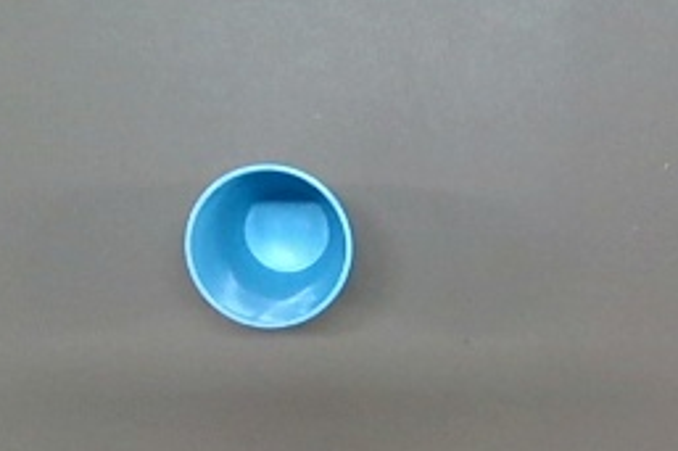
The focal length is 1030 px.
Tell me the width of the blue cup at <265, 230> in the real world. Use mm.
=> Approx. 90 mm.
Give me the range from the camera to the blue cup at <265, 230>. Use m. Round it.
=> Approx. 0.58 m.
